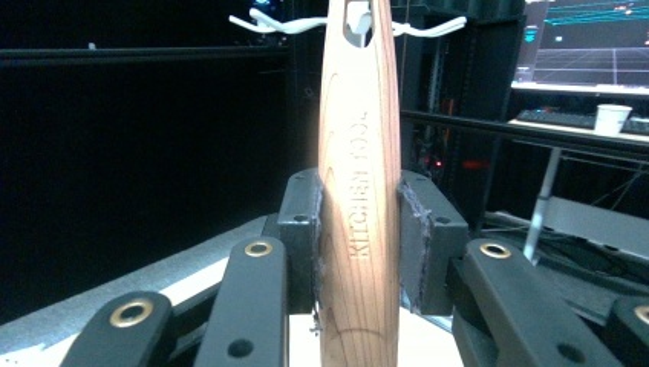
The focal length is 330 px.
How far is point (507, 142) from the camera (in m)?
1.756
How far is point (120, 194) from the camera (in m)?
1.210
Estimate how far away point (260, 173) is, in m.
1.653
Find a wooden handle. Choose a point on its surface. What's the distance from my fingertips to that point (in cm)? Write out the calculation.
Where the fingertips would meet: pixel (350, 202), depth: about 11.2 cm
Wooden handle: pixel (358, 164), depth: about 8.8 cm
Forward = object depth - fingertip depth = 8.8 - 11.2 = -2.4 cm
Right of the fingertips: about 0.0 cm
Down from the fingertips: about -1.1 cm
Straight-line distance = sqrt(forward^2 + right^2 + down^2) = sqrt((-2.4)^2 + 0.0^2 + (-1.1)^2) = 2.6 cm
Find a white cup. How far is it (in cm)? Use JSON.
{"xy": [611, 112], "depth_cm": 94.0}
